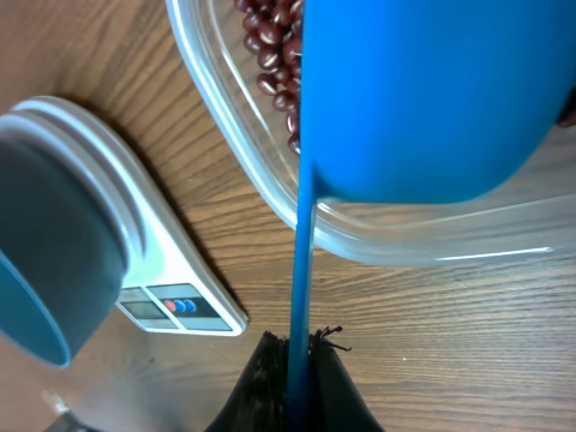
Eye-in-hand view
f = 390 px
Along the viewing direction, how far away is point <360, 329>?
=> 10.0 inches
Can you tell how far point <553, 370> is from the camera?
=> 7.6 inches
I need the actual distance from point <175, 125> to point <426, 341>, not the on-screen one.
=> 7.9 inches
How far away does point <426, 341> sit from the point where this was shot?
=> 9.0 inches
